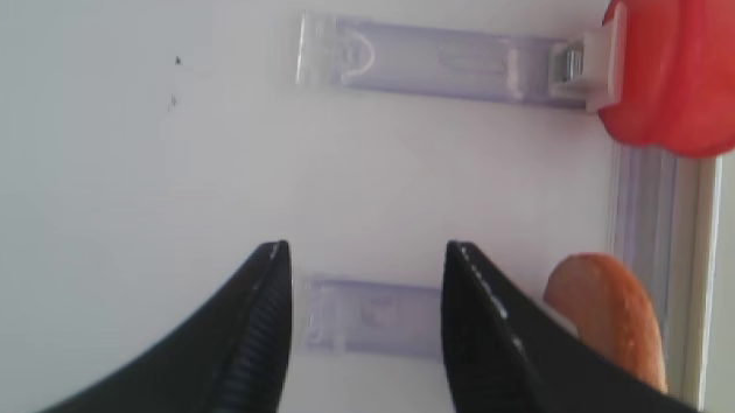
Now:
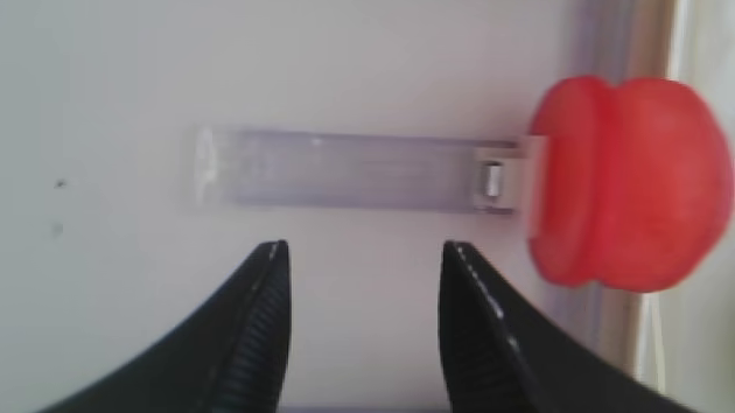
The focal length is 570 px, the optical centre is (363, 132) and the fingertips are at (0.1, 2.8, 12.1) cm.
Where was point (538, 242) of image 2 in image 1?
[616, 110]
